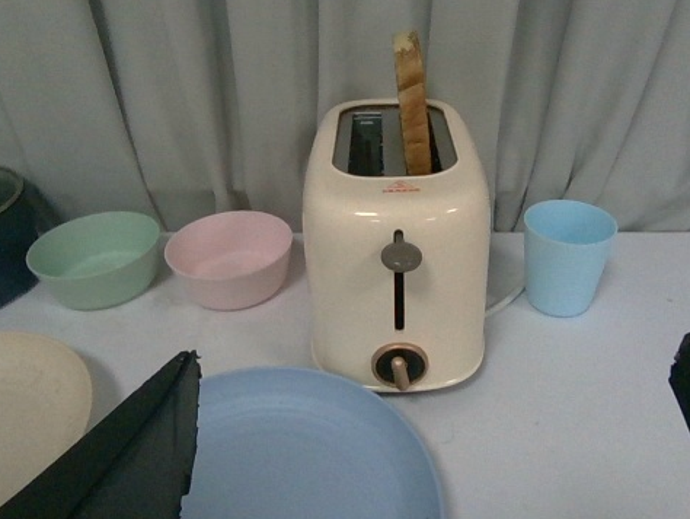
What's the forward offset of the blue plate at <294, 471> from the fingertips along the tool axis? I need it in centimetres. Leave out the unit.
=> 17.0
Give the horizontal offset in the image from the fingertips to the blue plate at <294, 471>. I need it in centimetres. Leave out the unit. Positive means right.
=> -5.5
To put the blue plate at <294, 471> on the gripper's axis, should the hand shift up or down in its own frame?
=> down
